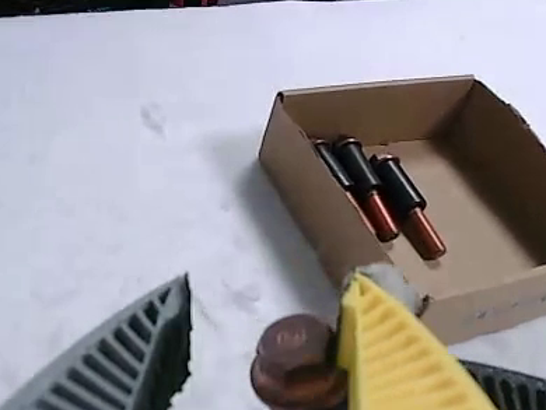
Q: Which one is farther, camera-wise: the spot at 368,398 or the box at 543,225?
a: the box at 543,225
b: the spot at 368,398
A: a
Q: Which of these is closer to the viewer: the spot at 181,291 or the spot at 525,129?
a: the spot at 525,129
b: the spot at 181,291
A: b
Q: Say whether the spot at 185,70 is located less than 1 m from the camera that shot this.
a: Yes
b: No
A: a
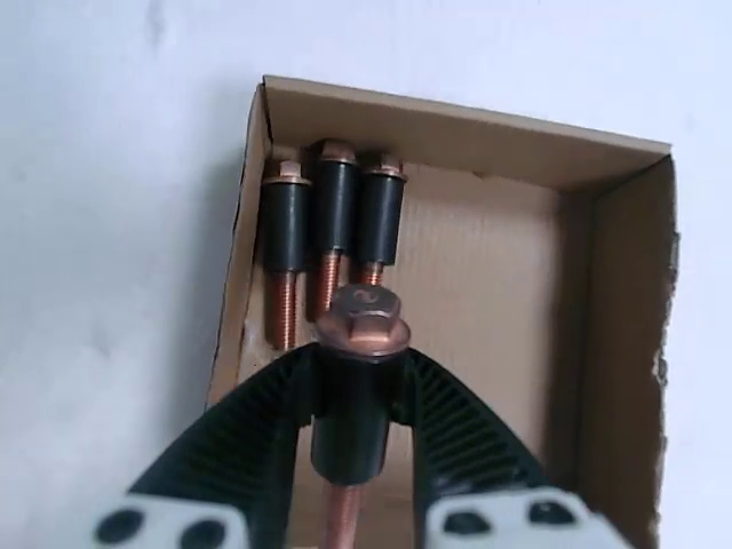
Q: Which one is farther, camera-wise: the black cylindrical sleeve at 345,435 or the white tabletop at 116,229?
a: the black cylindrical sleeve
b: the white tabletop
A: b
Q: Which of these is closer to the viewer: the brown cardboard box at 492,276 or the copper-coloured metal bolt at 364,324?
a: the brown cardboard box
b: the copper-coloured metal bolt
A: b
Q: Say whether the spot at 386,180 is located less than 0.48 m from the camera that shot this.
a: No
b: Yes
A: b
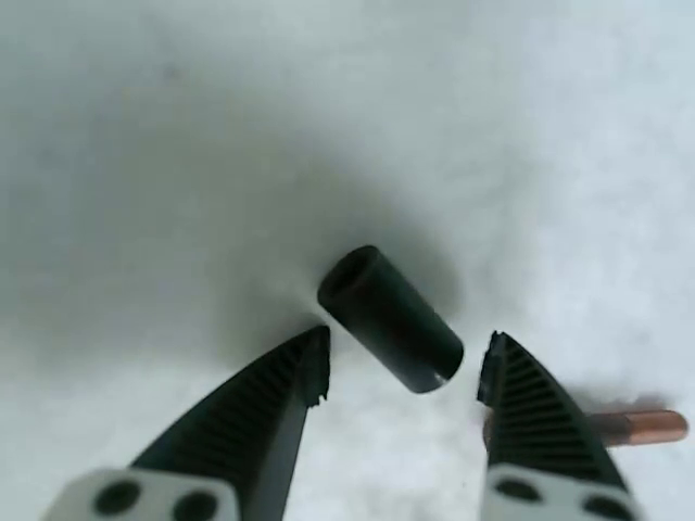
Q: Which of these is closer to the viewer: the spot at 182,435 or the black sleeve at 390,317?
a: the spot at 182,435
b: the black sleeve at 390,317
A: a
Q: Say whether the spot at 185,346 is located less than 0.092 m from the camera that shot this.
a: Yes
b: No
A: b
